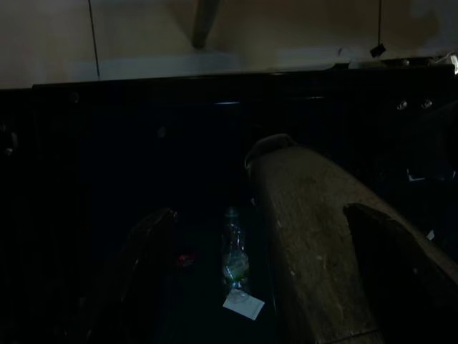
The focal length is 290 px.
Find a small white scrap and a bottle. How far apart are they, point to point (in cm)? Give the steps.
Small white scrap: at (240, 302), depth ≈ 53.3 cm
Bottle: at (236, 264), depth ≈ 51.9 cm
Gap in the image plane ≈ 7.5 cm
Depth gap = 53.3 - 51.9 = 1.4 cm
Total distance = √(gap in the image plane² + depth gap²) = √(7.5² + 1.4²) = 7.6 cm
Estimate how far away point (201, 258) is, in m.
0.519
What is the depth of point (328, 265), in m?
0.109
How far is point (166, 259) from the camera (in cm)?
9.9
